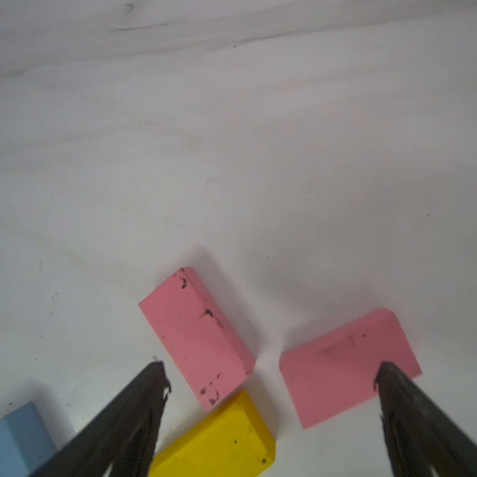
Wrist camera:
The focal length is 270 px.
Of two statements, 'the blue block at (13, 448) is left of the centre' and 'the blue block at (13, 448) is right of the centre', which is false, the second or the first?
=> the second
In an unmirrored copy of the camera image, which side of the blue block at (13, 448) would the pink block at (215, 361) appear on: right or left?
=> right
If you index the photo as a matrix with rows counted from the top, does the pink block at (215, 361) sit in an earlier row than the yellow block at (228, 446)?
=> yes
